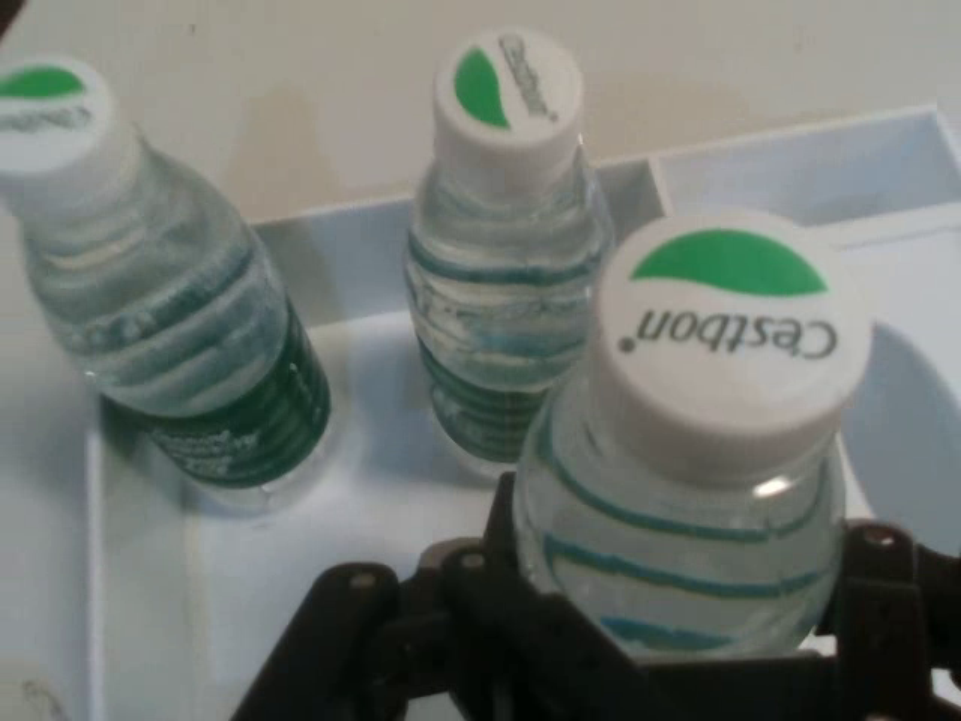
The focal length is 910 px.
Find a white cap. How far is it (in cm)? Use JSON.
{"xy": [508, 93], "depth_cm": 18.8}
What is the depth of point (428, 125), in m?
0.428
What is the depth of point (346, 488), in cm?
34.8
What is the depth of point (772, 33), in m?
0.445
